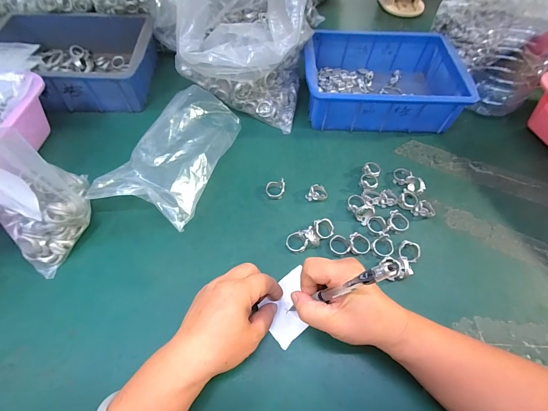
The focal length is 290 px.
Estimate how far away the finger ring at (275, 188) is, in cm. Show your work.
Edges: (280, 178), (280, 198)
Real span ≈ 2.7 cm
Apparent span = 198 - 178 = 20 px
Depth = focal length * real span / apparent span = 290 * 2.7 / 20 = 39.1 cm
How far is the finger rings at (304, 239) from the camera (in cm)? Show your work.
Edges: (286, 246), (316, 235)
Real span ≈ 3.9 cm
Apparent span = sqrt((316 - 286)^2 + (246 - 235)^2) = 32 px
Depth = focal length * real span / apparent span = 290 * 3.9 / 32 = 35.3 cm
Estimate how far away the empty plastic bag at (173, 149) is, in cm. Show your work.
Edges: (86, 197), (238, 118)
Real span ≈ 22.7 cm
Apparent span = sqrt((238 - 86)^2 + (197 - 118)^2) = 171 px
Depth = focal length * real span / apparent span = 290 * 22.7 / 171 = 38.5 cm
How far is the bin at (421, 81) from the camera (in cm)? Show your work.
Edges: (306, 82), (475, 85)
Real span ≈ 28.2 cm
Apparent span = sqrt((475 - 306)^2 + (85 - 82)^2) = 169 px
Depth = focal length * real span / apparent span = 290 * 28.2 / 169 = 48.4 cm
